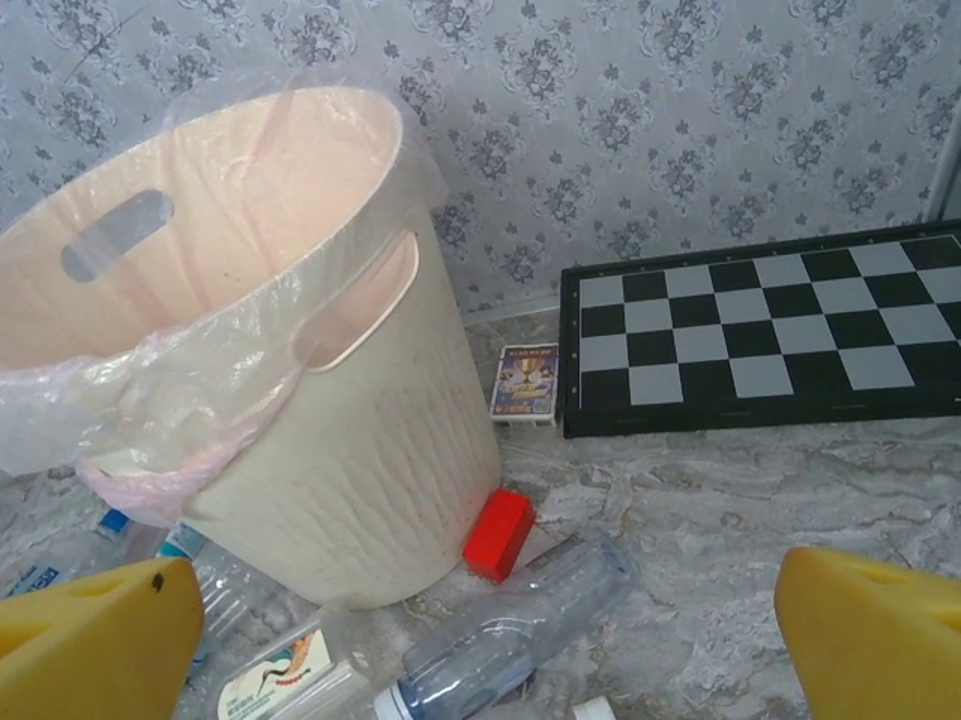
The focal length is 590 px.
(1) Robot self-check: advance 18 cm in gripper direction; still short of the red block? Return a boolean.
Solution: True
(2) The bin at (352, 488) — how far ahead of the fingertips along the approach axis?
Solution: 19.8 cm
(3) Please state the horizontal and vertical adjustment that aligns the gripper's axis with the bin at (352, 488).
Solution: Left: 7.3 cm, then down: 13.3 cm
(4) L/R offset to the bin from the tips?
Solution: Left: 7.3 cm
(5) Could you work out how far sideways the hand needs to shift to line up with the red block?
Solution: Right: 1.7 cm
